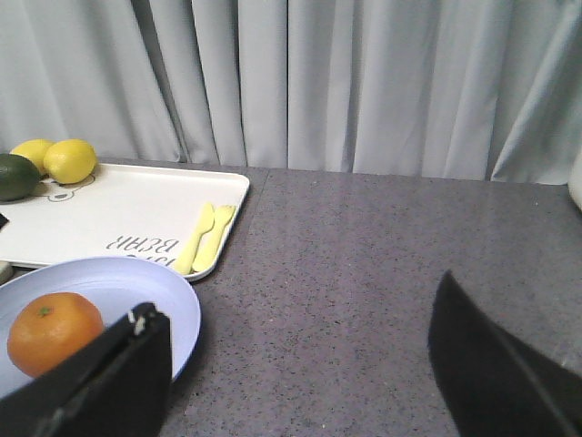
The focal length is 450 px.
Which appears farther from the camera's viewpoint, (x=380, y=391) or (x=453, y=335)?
(x=380, y=391)

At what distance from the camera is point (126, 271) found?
1.614ft

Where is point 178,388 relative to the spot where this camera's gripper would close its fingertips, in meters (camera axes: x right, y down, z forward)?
(-0.097, 0.123, 0.272)

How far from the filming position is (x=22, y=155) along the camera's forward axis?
26.78 inches

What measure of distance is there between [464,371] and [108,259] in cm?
46.3

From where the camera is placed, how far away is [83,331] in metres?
0.377

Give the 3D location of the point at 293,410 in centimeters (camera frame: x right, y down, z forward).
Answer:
(0.4, 16.6, 37.2)

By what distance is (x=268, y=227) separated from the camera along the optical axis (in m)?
0.610

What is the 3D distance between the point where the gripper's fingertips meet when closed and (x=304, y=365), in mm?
316

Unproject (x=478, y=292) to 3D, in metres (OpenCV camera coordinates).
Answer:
(0.213, 0.094, 0.504)

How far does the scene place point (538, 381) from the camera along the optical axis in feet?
0.242

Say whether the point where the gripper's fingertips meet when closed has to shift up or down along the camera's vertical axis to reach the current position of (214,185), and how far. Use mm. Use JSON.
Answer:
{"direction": "up", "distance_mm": 68}

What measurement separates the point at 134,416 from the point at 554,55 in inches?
28.21

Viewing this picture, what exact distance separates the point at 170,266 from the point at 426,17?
1.566ft

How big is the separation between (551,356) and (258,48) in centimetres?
53.3

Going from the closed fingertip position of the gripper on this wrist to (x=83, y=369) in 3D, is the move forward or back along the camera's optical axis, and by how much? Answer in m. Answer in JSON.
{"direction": "back", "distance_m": 0.035}

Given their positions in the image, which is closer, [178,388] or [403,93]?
[178,388]

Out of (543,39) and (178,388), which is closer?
(178,388)

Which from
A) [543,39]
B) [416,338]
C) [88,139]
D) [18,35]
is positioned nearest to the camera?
[416,338]

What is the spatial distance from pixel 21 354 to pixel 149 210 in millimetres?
296

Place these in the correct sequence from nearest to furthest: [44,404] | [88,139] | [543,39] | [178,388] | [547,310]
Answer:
1. [44,404]
2. [178,388]
3. [547,310]
4. [543,39]
5. [88,139]

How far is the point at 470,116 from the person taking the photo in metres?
0.684

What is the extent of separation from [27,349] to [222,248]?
0.234 meters

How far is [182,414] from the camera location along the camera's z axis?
36.7 cm

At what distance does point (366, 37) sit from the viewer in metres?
0.639

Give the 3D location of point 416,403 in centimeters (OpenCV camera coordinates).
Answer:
(10.8, 16.4, 38.0)

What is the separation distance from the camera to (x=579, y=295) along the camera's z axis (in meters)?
0.502
